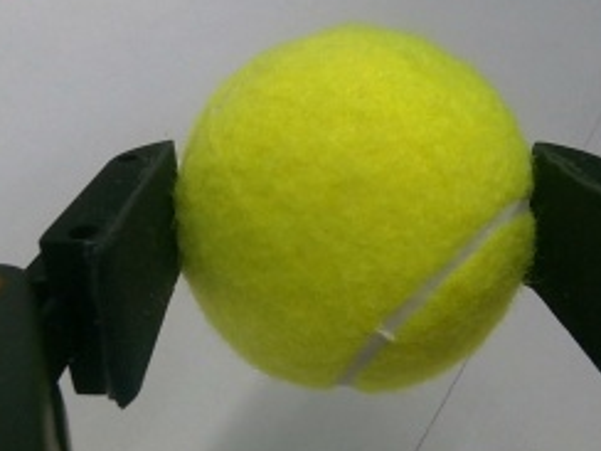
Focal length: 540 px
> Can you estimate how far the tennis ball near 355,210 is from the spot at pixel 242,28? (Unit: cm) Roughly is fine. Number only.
24
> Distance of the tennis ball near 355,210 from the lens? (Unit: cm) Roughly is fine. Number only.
9
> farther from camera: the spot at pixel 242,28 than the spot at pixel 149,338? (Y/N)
Y.
